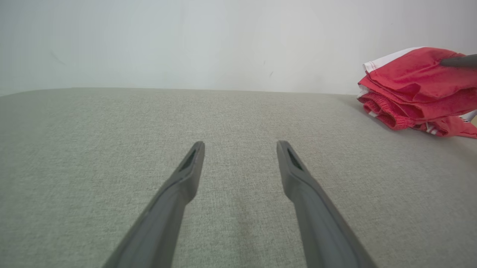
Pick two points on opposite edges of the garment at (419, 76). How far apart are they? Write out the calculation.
Physical span ≈ 13.9 cm
Edges: (416, 128), (421, 47)
Span in the image = √((421 - 416)² + (128 - 47)²) = 81 px
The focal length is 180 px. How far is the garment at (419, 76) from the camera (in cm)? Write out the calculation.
Depth = focal length × physical span / span in the image = 180 × 13.9 / 81 = 30.9 cm
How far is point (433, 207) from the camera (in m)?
0.174
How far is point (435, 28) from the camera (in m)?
0.562
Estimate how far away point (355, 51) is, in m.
0.557
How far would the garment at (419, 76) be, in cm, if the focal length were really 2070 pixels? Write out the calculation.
Depth = focal length × physical span / span in the image = 2070 × 13.9 / 81 = 355.2 cm
